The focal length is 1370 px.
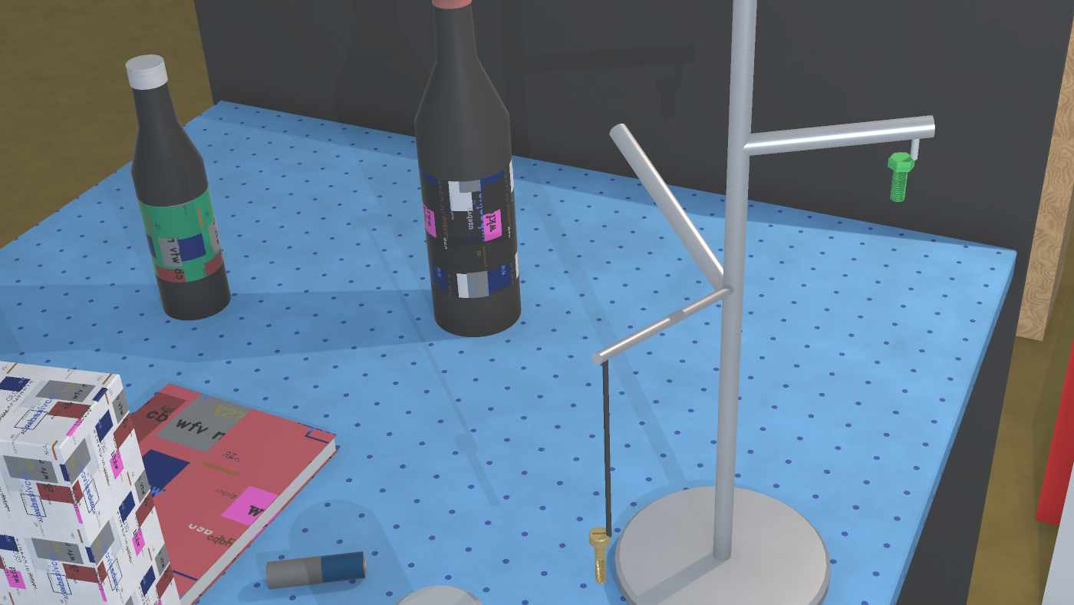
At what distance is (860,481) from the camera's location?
990 millimetres

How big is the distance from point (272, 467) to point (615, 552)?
26.6 centimetres

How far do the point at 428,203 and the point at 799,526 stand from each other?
39.4 centimetres

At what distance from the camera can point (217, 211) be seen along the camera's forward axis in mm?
1362

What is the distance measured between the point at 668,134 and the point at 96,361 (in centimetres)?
57.3

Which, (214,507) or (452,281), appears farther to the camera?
(452,281)

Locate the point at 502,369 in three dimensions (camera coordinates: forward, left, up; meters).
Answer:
(1.122, 0.028, -0.055)

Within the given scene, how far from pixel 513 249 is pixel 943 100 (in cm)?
40.0

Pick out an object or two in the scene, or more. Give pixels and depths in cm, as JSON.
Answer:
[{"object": "bottle", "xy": [174, 200], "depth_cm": 113.7}, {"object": "battery", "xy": [316, 570], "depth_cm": 91.8}]

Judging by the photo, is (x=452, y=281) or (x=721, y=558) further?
(x=452, y=281)

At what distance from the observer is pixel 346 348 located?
1156 mm

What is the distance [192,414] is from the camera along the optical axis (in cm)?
106.5

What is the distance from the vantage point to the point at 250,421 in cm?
105.4

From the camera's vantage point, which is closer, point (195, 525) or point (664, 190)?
point (664, 190)

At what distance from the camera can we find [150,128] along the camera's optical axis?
1.11 metres

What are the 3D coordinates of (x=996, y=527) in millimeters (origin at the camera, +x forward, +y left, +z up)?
(2148, -721, -353)

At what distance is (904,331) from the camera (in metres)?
1.14

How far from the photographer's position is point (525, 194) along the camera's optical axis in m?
1.36
